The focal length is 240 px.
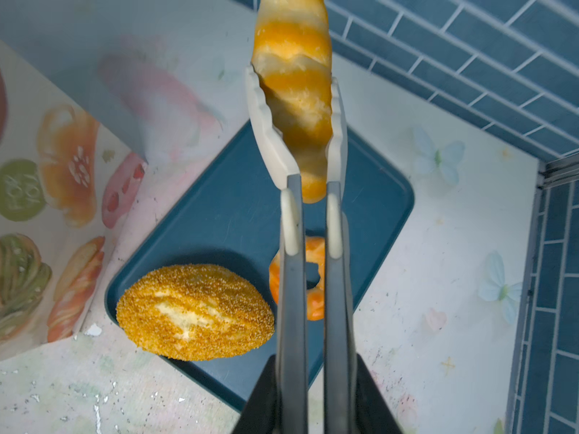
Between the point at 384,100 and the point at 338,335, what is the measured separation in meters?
0.438

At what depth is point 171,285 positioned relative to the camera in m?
0.272

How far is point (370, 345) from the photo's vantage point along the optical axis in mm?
340

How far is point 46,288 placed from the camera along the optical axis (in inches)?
8.92

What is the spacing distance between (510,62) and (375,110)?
19.0cm

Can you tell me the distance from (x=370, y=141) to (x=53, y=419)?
528mm

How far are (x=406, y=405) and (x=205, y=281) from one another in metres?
0.328

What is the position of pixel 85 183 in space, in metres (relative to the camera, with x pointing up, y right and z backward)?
(0.028, -0.187, -0.247)

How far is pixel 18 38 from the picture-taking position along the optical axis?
35.0 cm

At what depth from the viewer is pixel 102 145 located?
0.860 feet

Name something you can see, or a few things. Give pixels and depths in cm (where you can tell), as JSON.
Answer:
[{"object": "large oval loaf", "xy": [195, 312], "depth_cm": 26.3}, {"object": "twisted ring", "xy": [313, 300]}, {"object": "striped roll", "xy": [297, 94], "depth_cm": 13.5}]

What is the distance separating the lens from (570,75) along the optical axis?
1.024 feet

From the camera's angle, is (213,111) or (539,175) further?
(539,175)

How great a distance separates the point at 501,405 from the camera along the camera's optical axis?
1.143ft

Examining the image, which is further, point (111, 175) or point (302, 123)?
point (111, 175)

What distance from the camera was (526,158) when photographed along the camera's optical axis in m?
0.426

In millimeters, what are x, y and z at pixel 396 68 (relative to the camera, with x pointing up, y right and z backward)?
(233, 182, -407)

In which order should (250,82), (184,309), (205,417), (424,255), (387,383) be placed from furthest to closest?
(424,255) → (387,383) → (205,417) → (184,309) → (250,82)
